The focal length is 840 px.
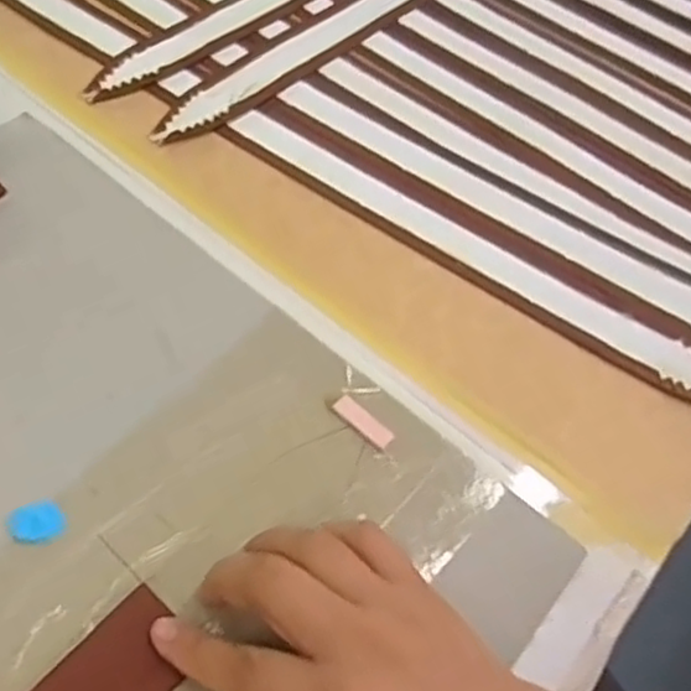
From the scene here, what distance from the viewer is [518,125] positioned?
0.51 meters

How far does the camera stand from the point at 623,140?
1.706ft

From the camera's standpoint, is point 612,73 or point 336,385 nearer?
point 336,385

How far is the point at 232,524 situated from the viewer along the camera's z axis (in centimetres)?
35.6

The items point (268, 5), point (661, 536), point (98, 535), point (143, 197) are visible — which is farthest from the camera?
point (268, 5)

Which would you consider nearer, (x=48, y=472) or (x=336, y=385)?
(x=48, y=472)

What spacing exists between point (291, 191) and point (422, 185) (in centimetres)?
7.4

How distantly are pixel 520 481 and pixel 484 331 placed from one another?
0.08m

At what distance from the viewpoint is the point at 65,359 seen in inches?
15.28

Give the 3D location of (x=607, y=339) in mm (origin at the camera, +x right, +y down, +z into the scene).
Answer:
(126, -4, 431)

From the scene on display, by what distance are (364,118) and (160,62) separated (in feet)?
0.42

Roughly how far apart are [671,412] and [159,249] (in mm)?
260

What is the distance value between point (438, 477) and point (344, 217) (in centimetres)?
14.8

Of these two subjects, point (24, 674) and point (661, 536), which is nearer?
point (24, 674)

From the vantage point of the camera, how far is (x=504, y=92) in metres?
0.53

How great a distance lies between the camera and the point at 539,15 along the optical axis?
1.901 feet

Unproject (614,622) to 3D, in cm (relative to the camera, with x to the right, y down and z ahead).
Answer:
(10.6, 11.0, 36.4)

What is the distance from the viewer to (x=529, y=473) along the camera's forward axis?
0.39 m

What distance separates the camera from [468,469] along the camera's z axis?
0.39 meters

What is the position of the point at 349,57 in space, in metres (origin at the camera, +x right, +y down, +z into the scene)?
(0.003, -0.182, 0.522)

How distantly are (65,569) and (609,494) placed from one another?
0.775 feet

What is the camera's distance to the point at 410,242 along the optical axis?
1.471ft

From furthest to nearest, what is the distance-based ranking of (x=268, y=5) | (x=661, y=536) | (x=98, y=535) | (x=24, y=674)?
1. (x=268, y=5)
2. (x=661, y=536)
3. (x=98, y=535)
4. (x=24, y=674)
